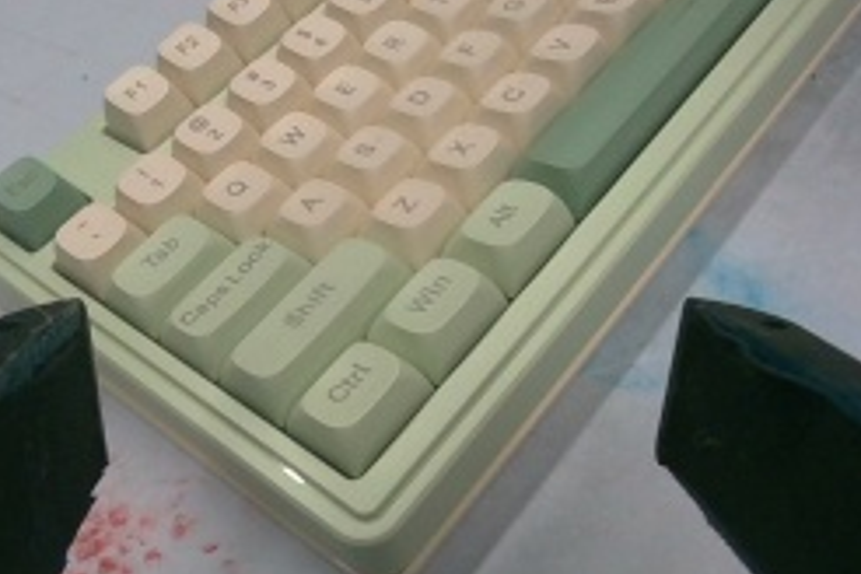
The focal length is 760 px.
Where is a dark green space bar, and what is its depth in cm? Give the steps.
Pixel: (607, 124)
Opposite edges: (621, 50), (680, 100)
Size in the image = sqrt((680 - 621)^2 + (100 - 50)^2) = 77 px
Actual size ≈ 1.7 cm
Depth = focal length * actual size / size in the image = 760 * 1.7 / 77 = 16.8 cm
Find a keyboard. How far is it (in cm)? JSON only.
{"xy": [365, 201], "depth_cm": 16.4}
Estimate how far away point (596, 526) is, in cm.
14.0
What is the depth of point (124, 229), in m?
0.168
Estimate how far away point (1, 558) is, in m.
0.078
